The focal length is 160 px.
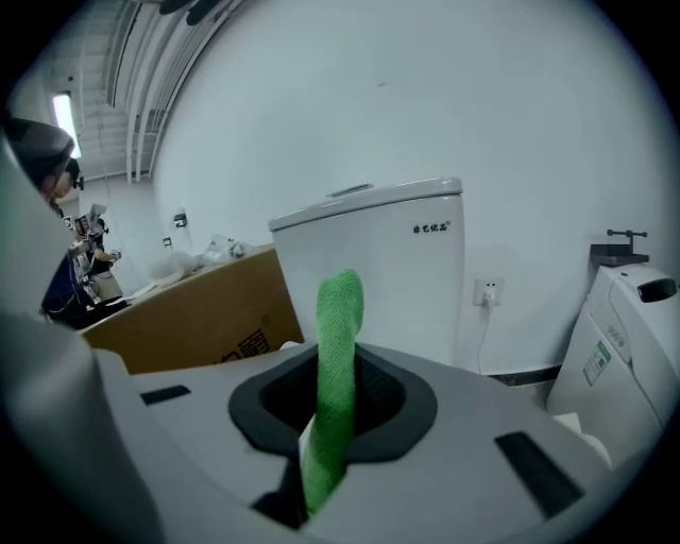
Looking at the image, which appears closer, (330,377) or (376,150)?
(330,377)

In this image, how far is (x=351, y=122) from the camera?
1.186 ft

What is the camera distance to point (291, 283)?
1.142ft

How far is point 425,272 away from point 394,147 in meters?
0.340

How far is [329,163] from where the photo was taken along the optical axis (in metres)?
0.429

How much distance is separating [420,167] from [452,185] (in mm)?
227

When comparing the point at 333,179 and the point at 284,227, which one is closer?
the point at 284,227

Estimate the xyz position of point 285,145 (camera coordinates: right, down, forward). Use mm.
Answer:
(-194, -433, 471)

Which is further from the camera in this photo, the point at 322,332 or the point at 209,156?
the point at 209,156

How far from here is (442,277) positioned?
0.207 metres

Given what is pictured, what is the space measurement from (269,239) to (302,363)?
2.146 ft

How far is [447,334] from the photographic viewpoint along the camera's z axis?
229 millimetres

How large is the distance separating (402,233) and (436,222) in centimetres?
4.8

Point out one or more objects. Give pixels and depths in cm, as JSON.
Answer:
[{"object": "tank", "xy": [372, 256], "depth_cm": 24.2}, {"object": "cloth", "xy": [338, 352], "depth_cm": 8.8}]

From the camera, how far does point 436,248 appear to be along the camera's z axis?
0.652 feet

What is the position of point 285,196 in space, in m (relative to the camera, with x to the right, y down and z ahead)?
(-0.199, -0.259, 0.538)

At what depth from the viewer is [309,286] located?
1.060 feet

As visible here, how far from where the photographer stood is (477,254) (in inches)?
13.19
